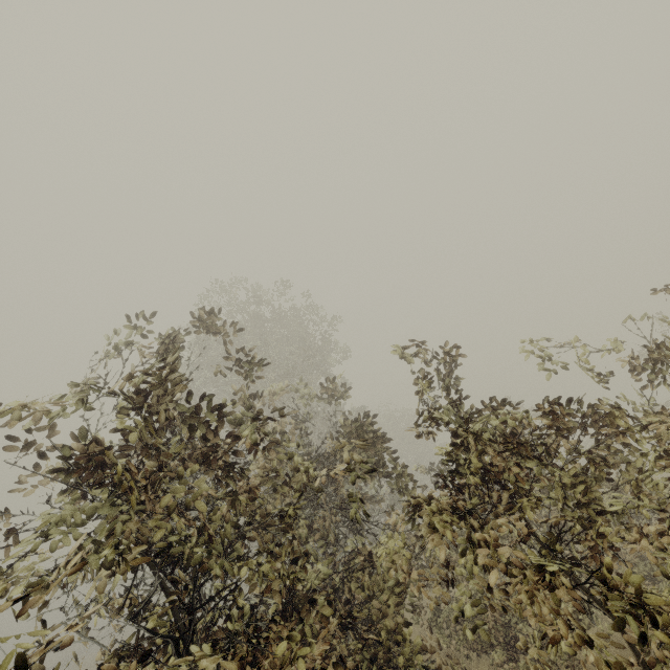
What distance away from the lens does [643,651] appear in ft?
9.63

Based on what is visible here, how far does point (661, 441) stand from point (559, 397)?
1083 mm

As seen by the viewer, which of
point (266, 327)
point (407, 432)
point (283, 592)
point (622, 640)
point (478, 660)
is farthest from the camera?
point (407, 432)

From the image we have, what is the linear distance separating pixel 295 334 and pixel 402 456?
23243 millimetres

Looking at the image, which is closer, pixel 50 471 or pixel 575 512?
pixel 50 471

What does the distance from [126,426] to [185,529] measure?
129cm

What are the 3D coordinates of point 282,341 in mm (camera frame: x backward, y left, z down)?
(-18484, 2917, 375)

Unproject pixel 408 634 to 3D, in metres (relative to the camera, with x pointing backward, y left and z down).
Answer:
(-4.62, -1.02, 4.13)

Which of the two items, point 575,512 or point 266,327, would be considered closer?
point 575,512

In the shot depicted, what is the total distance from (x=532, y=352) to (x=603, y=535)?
7.04 ft

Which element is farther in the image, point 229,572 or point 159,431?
point 229,572

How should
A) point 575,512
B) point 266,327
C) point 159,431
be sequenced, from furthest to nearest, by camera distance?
1. point 266,327
2. point 575,512
3. point 159,431

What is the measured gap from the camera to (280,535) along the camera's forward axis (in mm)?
6078

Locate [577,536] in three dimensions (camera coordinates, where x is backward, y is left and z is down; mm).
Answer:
(-3627, -2624, 2182)

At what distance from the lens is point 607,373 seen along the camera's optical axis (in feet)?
14.1

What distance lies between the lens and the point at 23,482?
3.69 metres

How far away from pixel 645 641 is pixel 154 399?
380 cm

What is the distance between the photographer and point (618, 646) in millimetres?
2008

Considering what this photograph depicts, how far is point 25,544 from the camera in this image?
7.98 feet

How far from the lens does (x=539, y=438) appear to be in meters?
3.72

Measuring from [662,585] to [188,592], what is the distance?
9254mm

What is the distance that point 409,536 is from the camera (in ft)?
29.0

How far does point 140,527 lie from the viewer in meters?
2.79
